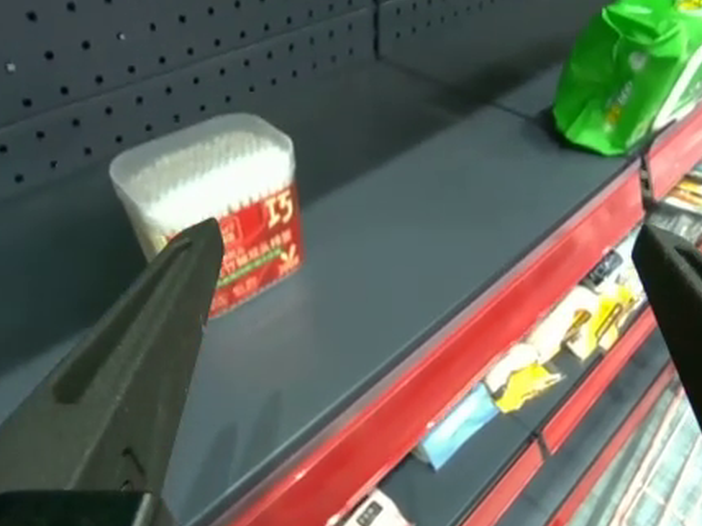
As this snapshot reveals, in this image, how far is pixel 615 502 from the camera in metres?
1.09

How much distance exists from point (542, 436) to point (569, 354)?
0.460 ft

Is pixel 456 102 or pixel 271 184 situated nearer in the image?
pixel 271 184

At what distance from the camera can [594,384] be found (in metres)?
0.78

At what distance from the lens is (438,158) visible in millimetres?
439

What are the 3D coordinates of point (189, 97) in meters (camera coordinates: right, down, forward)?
(-0.142, -0.148, 0.493)

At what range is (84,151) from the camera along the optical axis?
45.3 centimetres

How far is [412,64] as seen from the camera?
590 mm

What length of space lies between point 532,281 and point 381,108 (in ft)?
0.80

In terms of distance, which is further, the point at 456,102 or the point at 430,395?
the point at 456,102

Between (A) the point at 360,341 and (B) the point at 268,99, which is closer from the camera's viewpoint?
(A) the point at 360,341

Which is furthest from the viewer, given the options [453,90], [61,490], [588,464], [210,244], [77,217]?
[588,464]

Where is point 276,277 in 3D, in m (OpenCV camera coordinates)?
(-0.044, 0.009, 0.333)

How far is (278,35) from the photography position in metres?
0.53

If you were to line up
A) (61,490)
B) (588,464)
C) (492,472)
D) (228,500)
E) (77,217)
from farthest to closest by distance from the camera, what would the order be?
(588,464) > (492,472) > (77,217) > (228,500) > (61,490)

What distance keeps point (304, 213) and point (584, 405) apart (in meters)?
0.58

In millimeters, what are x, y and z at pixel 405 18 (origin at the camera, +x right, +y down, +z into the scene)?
(65, -286, 628)

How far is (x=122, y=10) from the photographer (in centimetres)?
43.4

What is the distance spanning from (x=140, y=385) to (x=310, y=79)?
52.8 cm

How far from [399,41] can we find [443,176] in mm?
293

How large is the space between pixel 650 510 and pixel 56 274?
1208mm

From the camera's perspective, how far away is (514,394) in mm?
743

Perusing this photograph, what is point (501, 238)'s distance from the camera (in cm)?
35.6
